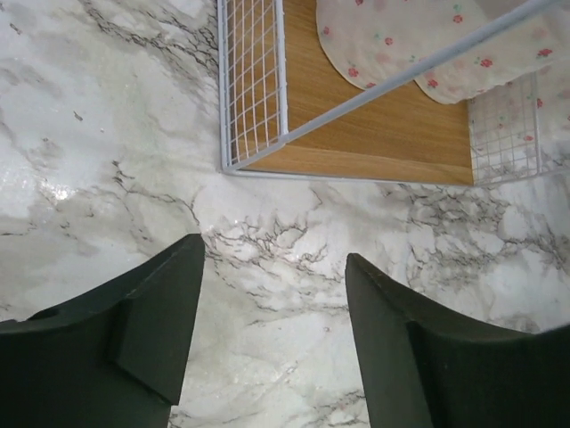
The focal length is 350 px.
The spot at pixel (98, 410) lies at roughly 3 inches from the camera.
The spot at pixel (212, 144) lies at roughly 10 inches from the camera.
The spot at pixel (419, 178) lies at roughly 14 inches from the camera.
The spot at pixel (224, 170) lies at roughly 10 inches from the camera.
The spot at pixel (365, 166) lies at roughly 12 inches from the camera.
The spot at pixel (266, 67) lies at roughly 10 inches from the camera.
